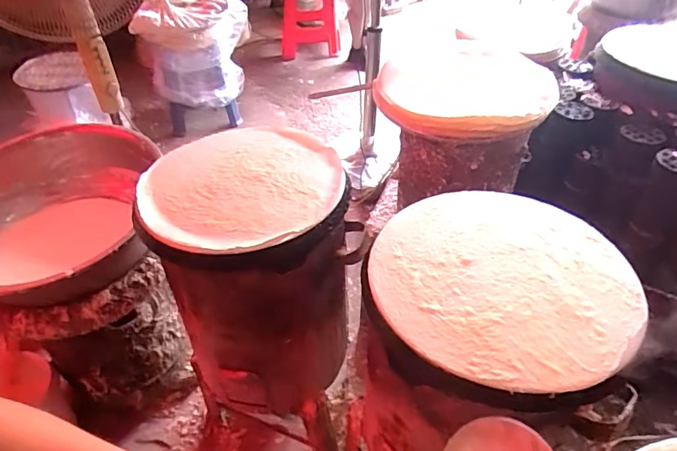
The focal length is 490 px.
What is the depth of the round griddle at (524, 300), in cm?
70.3
